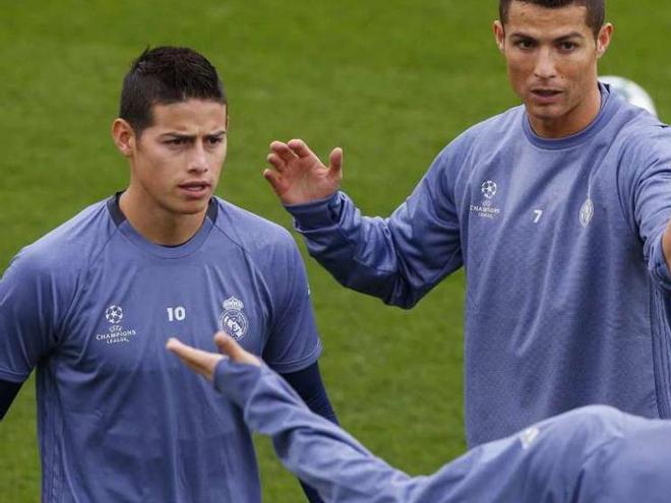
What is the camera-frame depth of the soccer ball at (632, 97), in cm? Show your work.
Edge pixels: (599, 77), (657, 114)
Actual size across the view: about 46.1 cm
Size in the image = sqrt((657 - 599)^2 + (114 - 77)^2) = 69 px
Focal length: about 3600 px
Distance from the camera = focal length * actual size / size in the image = 3600 * 46.1 / 69 = 2405.2 cm
